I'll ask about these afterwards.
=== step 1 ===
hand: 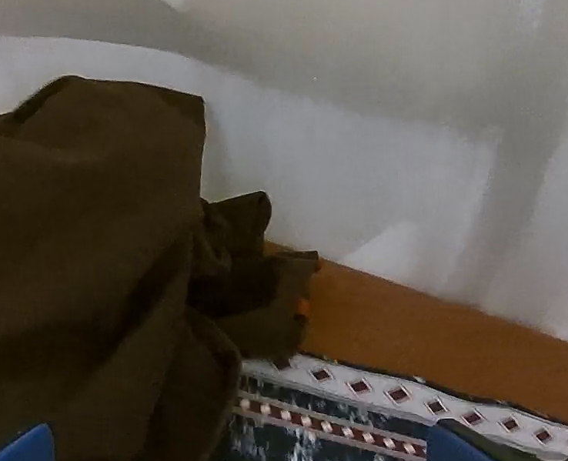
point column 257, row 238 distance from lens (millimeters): 355
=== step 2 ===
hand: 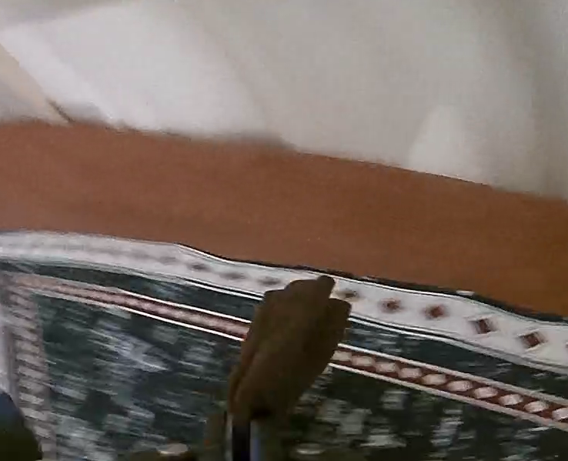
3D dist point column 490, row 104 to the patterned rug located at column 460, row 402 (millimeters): 158
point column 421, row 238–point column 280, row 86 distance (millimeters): 136
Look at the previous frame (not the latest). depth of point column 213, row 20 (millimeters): 303
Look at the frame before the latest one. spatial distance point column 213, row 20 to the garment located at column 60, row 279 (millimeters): 163
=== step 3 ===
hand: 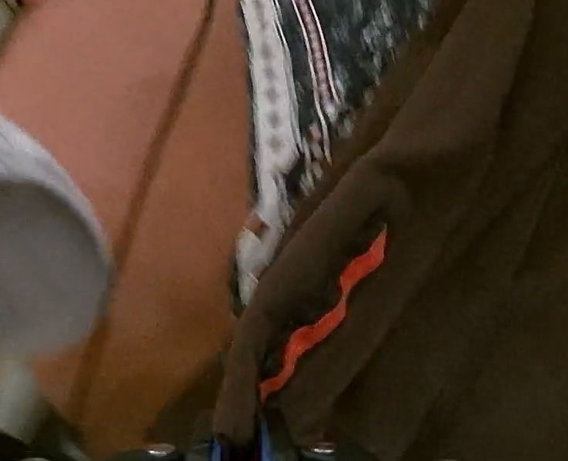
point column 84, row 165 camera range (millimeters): 436
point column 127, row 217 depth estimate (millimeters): 375
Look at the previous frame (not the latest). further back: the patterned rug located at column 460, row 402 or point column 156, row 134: point column 156, row 134
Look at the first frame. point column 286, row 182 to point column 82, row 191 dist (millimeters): 138
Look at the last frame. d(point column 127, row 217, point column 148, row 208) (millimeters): 19
